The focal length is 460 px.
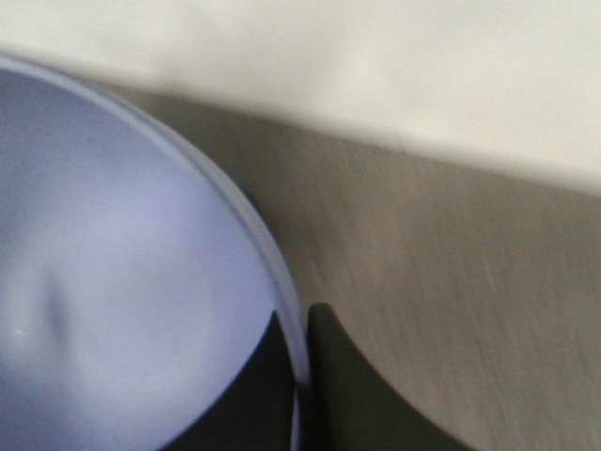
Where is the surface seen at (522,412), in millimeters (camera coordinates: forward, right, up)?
(330, 155, -140)

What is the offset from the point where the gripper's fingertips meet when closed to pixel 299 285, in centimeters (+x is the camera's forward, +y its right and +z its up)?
(25.8, -0.5, -2.5)

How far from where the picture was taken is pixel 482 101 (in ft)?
1.226

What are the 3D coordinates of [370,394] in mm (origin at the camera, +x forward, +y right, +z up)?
(75, 11, -29)

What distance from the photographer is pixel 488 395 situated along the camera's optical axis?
0.336 meters

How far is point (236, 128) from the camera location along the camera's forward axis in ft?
1.483

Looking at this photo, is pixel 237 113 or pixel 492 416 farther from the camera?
pixel 237 113

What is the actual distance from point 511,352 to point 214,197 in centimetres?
30.4

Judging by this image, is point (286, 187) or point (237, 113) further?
point (237, 113)

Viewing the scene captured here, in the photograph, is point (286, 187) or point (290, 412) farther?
point (286, 187)

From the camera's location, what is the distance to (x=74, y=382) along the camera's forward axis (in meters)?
0.153

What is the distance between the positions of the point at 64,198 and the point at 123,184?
2.1 centimetres

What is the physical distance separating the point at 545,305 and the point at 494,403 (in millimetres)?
89

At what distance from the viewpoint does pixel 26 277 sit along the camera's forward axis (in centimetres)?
15.2

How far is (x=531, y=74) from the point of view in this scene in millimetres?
337

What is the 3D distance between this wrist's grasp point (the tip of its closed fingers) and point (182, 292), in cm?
5.0

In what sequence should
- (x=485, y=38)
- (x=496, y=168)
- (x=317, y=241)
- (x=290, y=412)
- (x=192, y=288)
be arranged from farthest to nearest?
(x=496, y=168) > (x=317, y=241) > (x=485, y=38) > (x=192, y=288) > (x=290, y=412)

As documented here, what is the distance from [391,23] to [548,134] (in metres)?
0.165

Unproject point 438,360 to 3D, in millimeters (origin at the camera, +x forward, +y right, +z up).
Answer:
(347, 101, -109)

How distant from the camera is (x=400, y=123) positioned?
1.402 feet

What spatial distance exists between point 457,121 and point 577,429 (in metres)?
0.251

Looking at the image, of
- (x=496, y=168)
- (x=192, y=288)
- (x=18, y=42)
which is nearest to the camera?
(x=192, y=288)

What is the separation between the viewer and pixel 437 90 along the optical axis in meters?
0.378

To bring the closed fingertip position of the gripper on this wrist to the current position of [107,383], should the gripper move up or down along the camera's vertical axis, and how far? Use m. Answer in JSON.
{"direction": "down", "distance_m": 0.023}

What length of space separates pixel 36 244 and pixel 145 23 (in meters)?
0.326

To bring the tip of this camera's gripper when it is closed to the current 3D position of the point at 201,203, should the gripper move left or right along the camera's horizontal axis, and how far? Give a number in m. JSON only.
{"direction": "left", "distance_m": 0.031}

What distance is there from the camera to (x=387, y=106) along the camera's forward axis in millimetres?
412
